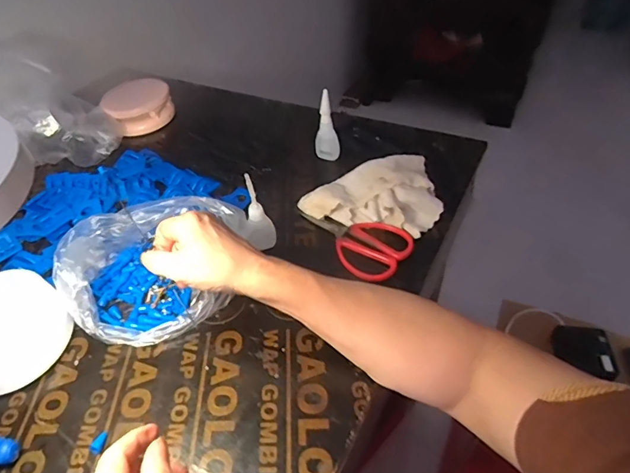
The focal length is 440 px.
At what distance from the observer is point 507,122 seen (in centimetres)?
201.5

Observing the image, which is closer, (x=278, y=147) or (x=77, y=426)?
(x=77, y=426)

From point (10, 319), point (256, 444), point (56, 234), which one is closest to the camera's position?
point (256, 444)

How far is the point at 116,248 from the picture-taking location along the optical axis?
0.53m

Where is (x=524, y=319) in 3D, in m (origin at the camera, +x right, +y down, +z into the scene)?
(0.359, 0.141, 0.819)

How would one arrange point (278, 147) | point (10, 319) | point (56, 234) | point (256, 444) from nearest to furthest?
1. point (256, 444)
2. point (10, 319)
3. point (56, 234)
4. point (278, 147)

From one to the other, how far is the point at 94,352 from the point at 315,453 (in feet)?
0.80

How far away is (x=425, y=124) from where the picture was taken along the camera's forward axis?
217.8 centimetres

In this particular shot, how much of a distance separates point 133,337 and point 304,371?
0.577 ft

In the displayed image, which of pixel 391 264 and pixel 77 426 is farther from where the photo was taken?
pixel 391 264

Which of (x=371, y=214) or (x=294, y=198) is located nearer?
(x=371, y=214)

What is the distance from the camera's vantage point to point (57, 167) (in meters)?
0.69

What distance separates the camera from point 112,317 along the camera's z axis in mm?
470

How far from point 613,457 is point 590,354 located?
576 millimetres

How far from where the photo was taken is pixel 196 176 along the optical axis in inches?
24.72

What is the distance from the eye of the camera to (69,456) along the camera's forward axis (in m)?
0.38

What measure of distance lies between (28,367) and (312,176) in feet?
1.36

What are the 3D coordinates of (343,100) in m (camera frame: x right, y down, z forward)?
(0.144, -0.686, 2.188)

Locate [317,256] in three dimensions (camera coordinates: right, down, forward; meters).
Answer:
(0.003, 0.022, 0.528)

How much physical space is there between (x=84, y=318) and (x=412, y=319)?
1.026ft

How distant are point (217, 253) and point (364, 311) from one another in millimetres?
138

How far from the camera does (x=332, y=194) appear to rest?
549 mm

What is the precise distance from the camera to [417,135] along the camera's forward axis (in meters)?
0.69
